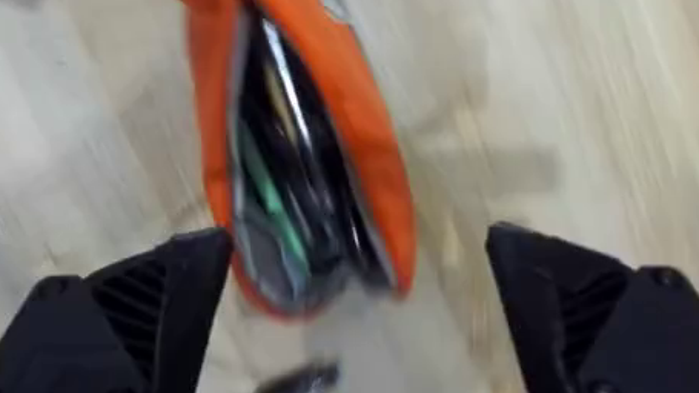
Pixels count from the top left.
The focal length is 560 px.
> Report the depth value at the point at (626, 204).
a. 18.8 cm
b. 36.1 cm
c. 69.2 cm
b
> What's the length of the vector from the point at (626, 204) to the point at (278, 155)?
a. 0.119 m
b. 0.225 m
b
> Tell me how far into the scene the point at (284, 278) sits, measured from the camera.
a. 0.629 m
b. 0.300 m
b
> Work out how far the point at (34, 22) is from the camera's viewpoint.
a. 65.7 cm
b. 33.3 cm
b
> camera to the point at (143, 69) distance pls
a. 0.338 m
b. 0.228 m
a
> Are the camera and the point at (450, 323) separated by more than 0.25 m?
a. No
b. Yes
b
